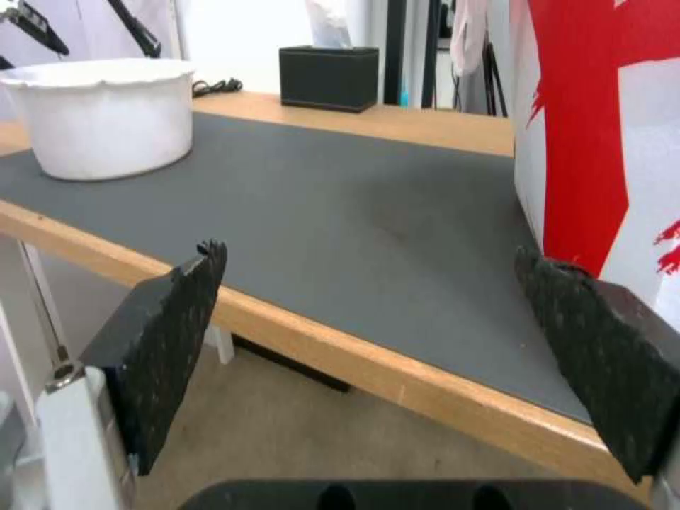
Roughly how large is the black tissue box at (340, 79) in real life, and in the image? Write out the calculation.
Physical size: about 22.3 cm
Opposite edges: (280, 78), (377, 80)
Size in the image = sqrt((377 - 280)^2 + (80 - 78)^2) = 97 px
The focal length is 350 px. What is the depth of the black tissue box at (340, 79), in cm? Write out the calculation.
Depth = focal length * physical size / size in the image = 350 * 22.3 / 97 = 80.5 cm
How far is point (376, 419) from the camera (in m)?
1.132
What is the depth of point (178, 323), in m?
0.091
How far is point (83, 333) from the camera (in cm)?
111.7
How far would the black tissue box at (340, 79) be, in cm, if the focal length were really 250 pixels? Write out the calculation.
Depth = focal length * physical size / size in the image = 250 * 22.3 / 97 = 57.5 cm
